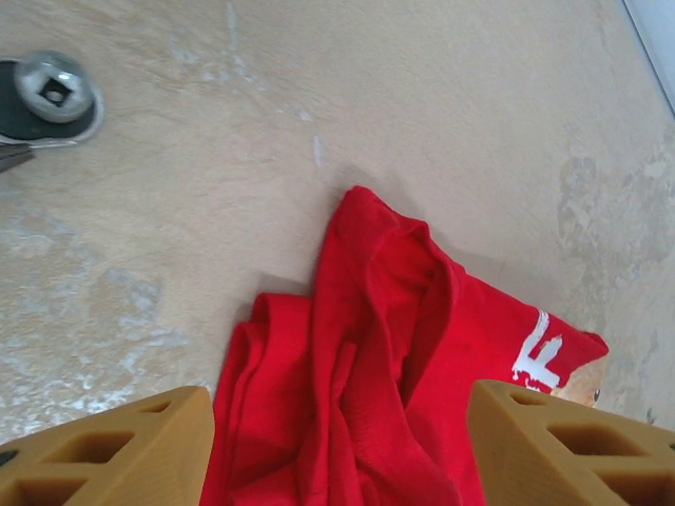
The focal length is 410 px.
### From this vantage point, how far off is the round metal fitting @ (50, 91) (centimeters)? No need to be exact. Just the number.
12

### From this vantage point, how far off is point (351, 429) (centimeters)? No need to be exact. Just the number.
18

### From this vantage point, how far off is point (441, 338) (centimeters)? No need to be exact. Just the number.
21

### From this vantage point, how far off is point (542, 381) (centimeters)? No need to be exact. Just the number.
27

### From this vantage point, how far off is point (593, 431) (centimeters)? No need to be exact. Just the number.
7

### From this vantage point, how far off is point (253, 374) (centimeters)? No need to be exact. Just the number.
18

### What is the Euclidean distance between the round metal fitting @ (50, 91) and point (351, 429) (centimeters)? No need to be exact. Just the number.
17

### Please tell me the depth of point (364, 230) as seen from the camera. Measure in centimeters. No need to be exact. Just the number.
19

